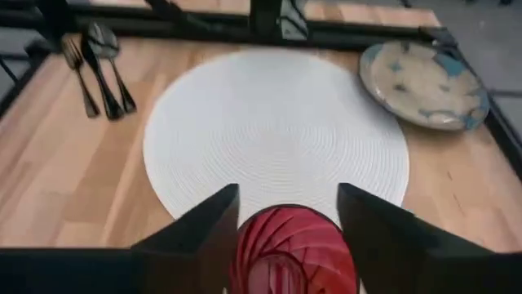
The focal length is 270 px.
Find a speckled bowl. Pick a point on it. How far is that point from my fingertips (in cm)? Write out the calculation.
Where the fingertips would meet: pixel (288, 193), depth ≈ 10.9 cm
Speckled bowl: pixel (422, 85), depth ≈ 46.1 cm
Ahead = object depth − fingertip depth = 46.1 − 10.9 = 35.2 cm
Right of the fingertips ≈ 27.0 cm
Down from the fingertips ≈ -12.9 cm
Total distance = √(ahead² + right² + down²) = √(35.2² + 27.0² + (-12.9)²) = 46.2 cm
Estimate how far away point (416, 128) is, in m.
0.41
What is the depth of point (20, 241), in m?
0.27
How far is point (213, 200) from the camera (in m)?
0.09
